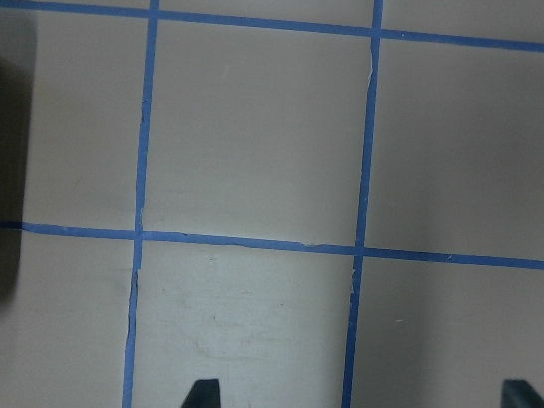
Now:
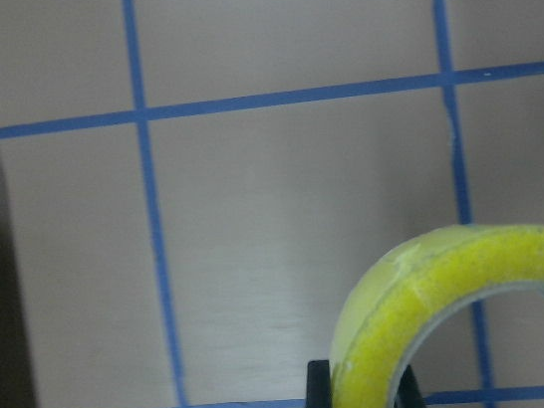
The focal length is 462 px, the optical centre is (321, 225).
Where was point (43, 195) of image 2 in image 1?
[63, 54]
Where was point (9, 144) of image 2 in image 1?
[44, 11]
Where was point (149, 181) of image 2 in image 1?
[149, 60]
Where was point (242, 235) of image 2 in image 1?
[210, 113]
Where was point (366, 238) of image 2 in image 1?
[299, 132]
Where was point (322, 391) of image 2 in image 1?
on the gripper
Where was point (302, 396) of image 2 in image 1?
[233, 234]
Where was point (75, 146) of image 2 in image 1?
[96, 23]
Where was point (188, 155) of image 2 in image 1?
[182, 48]
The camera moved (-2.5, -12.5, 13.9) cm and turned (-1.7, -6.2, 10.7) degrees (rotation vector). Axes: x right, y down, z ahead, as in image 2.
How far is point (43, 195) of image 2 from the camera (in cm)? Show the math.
Same point in image 1: (63, 54)
Lens distortion: small
With the camera's turn undone = (63, 54) rotated by (1.7, 6.2, -10.7) degrees = (96, 93)
Disparity in y = 93 − 195 = -102 px
Pixels from centre = 93 − 225 = -132 px
Depth = (focal length × move down − pixels from centre × move ahead) ÷ disparity = (462 × (-12.5) − (-132) × 13.9) ÷ (-102) = (-5775 − (-1834.8)) ÷ (-102) = -3940.2 ÷ (-102) = 38.6 cm
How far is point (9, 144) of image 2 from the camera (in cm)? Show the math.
Same point in image 1: (44, 11)
Lens distortion: small
With the camera's turn undone = (44, 11) rotated by (1.7, 6.2, -10.7) degrees = (71, 56)
Disparity in y = 56 − 144 = -88 px
Pixels from centre = 56 − 225 = -169 px
Depth = (focal length × move down − pixels from centre × move ahead) ÷ disparity = (462 × (-12.5) − (-169) × 13.9) ÷ (-88) = (-5775 − (-2349.1)) ÷ (-88) = -3425.9 ÷ (-88) = 38.9 cm
